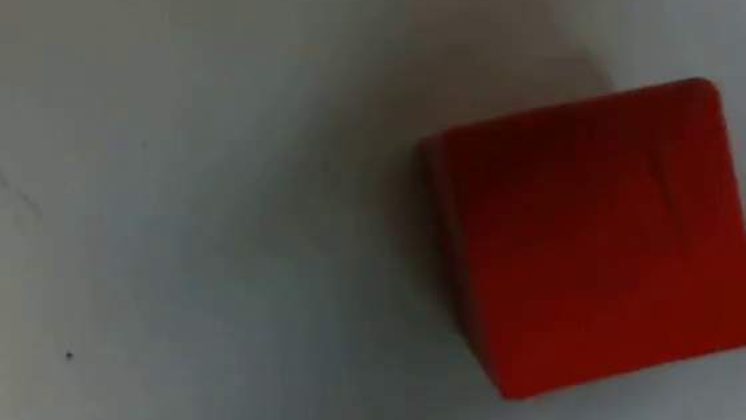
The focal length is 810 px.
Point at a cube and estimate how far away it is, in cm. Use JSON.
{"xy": [593, 231], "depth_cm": 14.1}
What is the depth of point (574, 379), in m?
0.143
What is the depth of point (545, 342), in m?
0.142
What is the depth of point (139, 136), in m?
0.182
